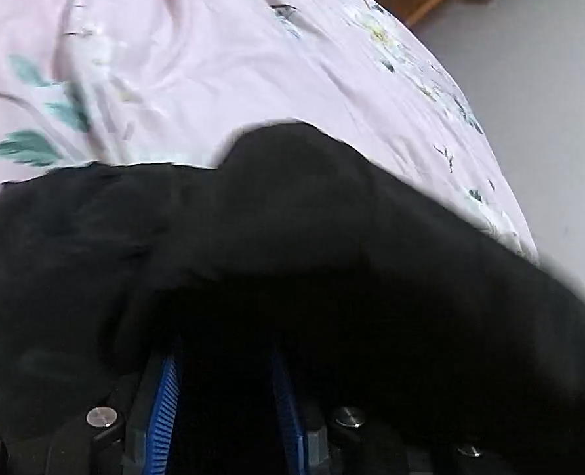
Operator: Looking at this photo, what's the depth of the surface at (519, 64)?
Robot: 154.7 cm
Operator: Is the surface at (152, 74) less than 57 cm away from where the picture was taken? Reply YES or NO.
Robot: YES
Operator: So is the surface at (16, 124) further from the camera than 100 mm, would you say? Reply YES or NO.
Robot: YES
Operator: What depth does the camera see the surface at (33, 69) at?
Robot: 19.1 cm
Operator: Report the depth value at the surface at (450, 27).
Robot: 202.8 cm
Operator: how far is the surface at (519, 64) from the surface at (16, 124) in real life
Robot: 198.6 cm
